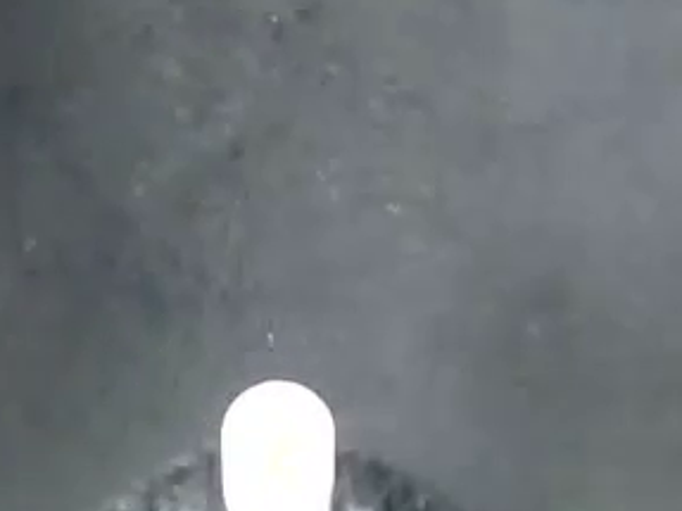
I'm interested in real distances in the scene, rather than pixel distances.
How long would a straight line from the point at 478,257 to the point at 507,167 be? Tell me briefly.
Close to 0.6 inches.
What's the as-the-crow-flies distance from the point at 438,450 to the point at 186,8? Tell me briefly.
My estimate is 3.0 inches.
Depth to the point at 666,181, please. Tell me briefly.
Maybe 6.3 inches.
